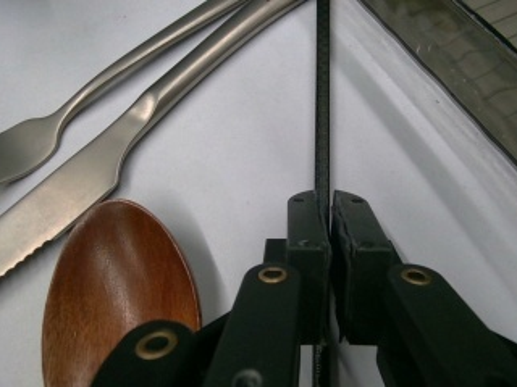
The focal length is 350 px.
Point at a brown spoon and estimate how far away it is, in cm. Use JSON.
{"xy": [123, 286], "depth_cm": 9.1}
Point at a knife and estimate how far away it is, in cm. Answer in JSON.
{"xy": [81, 183], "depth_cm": 11.8}
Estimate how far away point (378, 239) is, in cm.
7.5
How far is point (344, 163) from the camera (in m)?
0.12
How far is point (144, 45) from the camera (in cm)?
14.7
